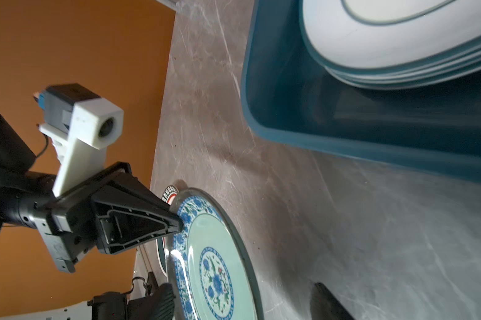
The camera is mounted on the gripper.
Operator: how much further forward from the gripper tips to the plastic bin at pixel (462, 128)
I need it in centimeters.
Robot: Around 5.1 centimeters.
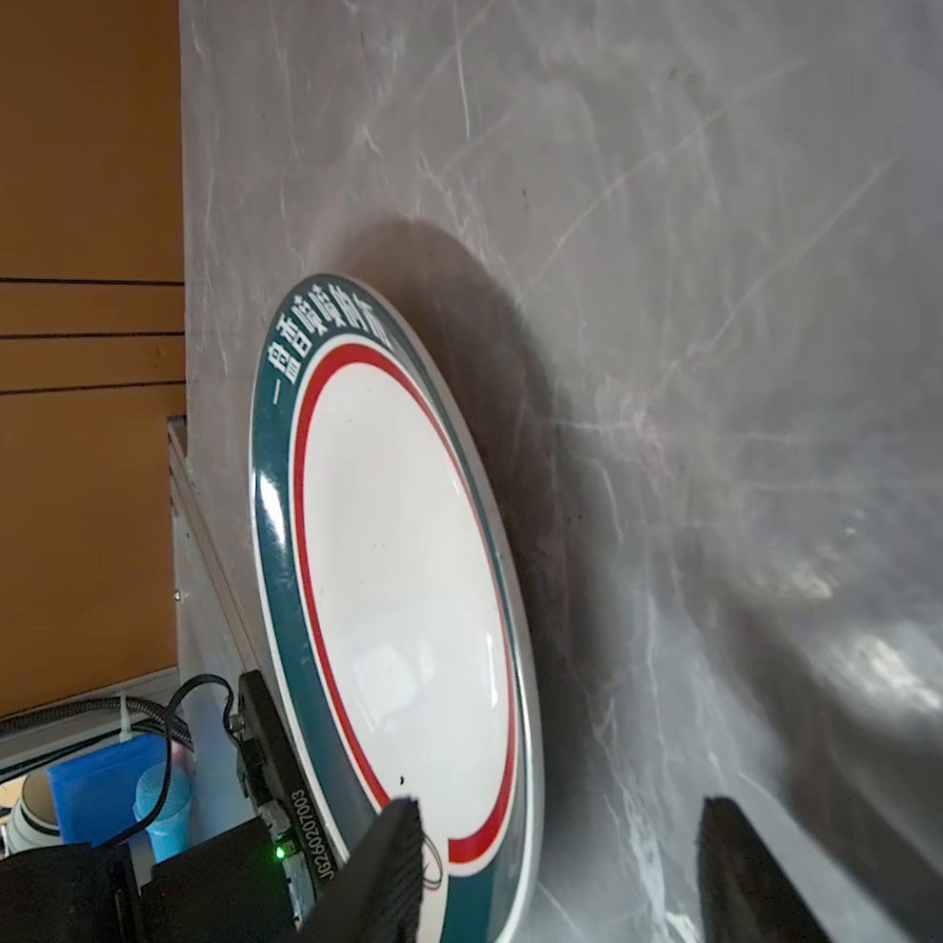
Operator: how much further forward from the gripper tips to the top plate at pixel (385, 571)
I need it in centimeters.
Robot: Around 10.1 centimeters.
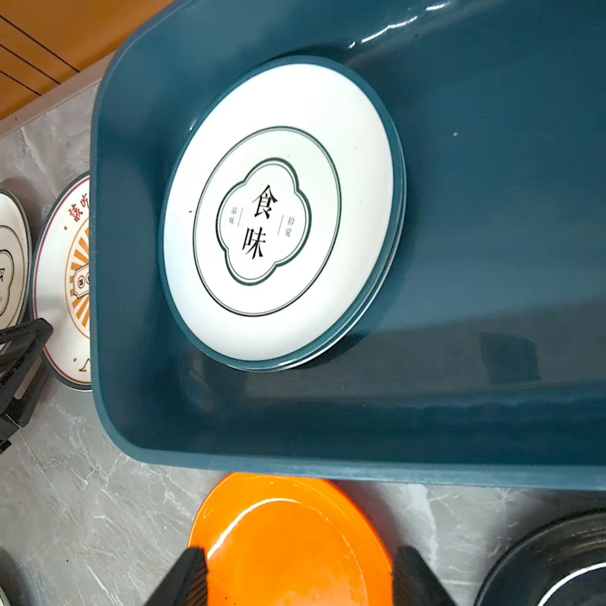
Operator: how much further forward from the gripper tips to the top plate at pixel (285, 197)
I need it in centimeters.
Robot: Around 18.8 centimeters.
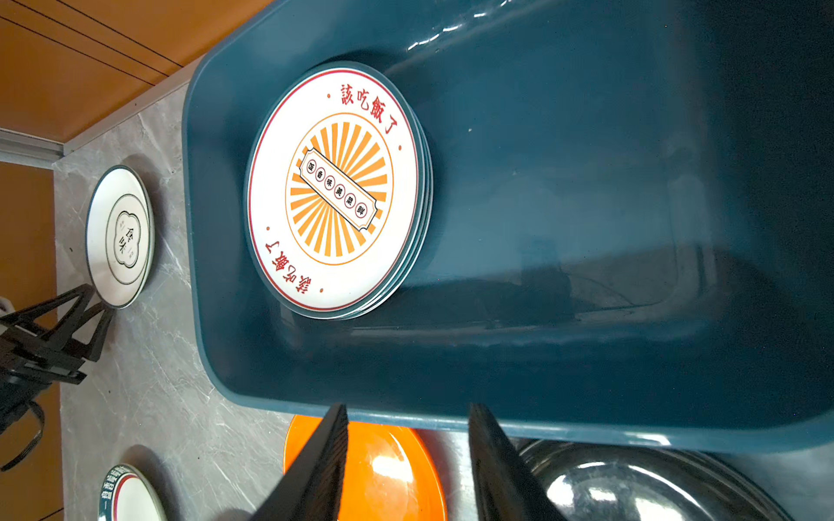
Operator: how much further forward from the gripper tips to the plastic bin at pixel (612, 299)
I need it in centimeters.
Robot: Around 7.7 centimeters.
